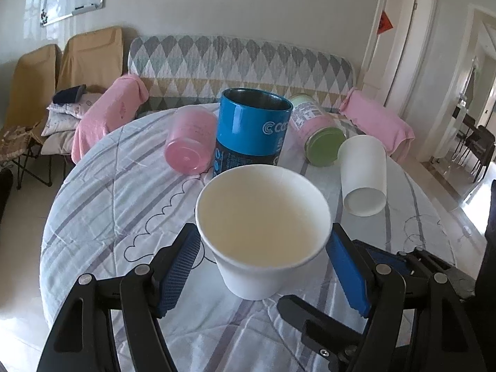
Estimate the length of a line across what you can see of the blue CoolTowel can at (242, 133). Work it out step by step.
Actual size ≈ 5.9 cm
Edge pixels: (216, 130), (284, 138)
Apparent size = sqrt((284 - 216)^2 + (138 - 130)^2) = 68 px
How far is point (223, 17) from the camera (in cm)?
110.0
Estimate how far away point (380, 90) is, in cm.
232.2
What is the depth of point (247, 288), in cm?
12.1
